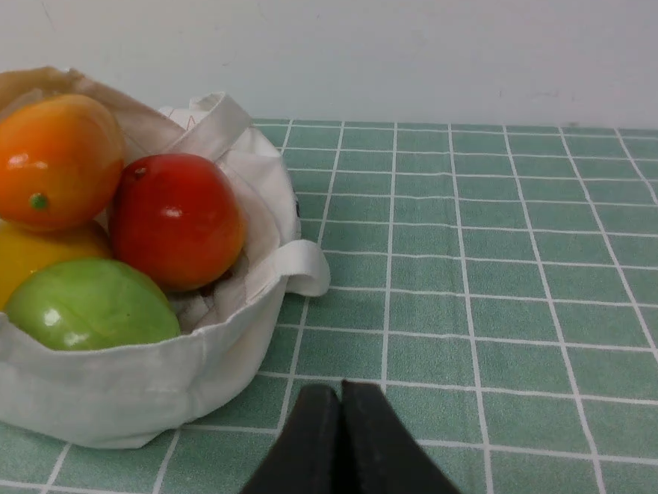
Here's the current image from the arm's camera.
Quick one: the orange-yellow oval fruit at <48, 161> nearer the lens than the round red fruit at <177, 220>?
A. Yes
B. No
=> A.
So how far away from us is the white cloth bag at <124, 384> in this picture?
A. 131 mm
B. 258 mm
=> B.
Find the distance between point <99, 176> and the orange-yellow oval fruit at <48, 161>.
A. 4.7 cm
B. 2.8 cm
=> B.
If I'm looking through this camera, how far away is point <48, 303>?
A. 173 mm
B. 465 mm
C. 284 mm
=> C.
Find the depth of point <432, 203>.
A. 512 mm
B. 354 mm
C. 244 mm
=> A.
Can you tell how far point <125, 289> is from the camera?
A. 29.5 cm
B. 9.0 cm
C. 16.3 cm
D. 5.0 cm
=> A.
